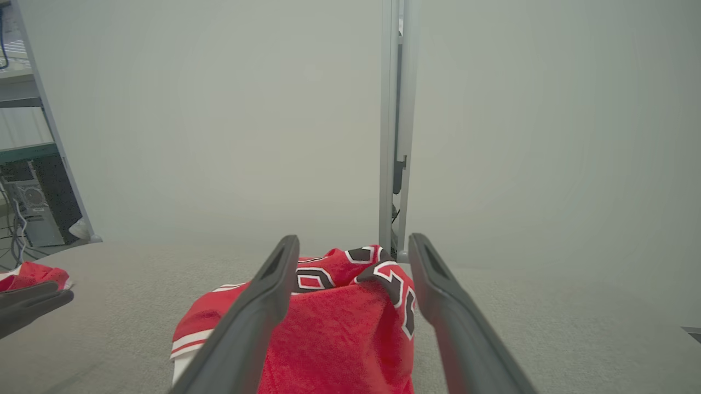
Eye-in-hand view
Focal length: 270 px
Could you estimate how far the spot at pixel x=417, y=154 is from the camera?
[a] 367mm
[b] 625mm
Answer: [b] 625mm
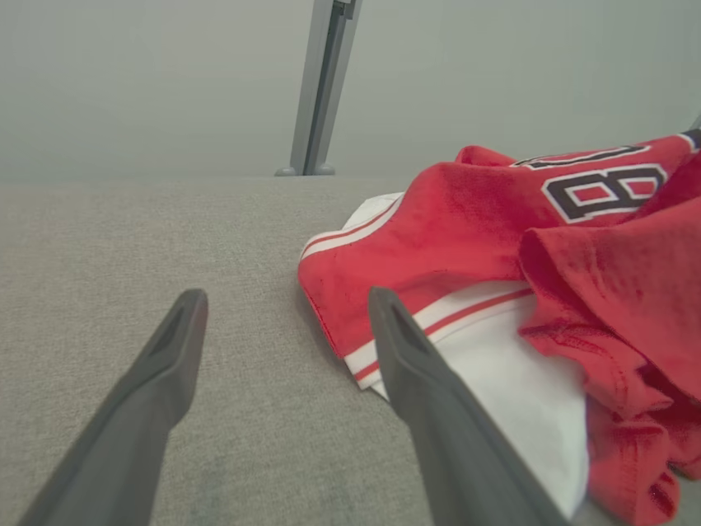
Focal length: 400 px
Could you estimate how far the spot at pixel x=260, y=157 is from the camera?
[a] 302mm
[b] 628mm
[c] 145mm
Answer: [b] 628mm
